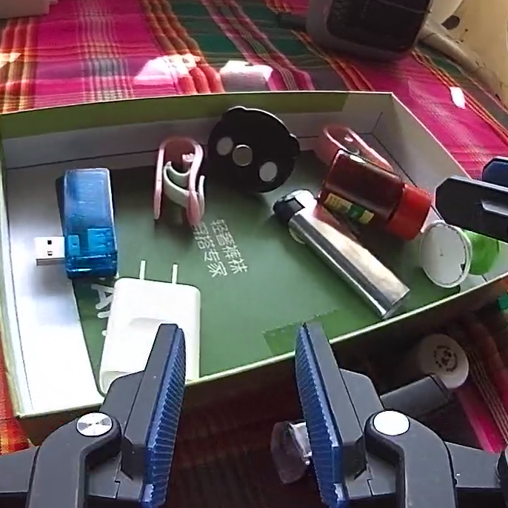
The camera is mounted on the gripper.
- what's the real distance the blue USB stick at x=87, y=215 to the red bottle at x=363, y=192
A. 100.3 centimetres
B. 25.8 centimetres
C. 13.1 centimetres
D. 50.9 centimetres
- C
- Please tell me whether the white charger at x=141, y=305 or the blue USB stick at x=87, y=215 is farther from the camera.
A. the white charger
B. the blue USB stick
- B
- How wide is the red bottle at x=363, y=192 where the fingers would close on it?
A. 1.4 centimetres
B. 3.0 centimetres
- B
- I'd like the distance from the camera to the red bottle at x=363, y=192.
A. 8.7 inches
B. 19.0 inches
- A
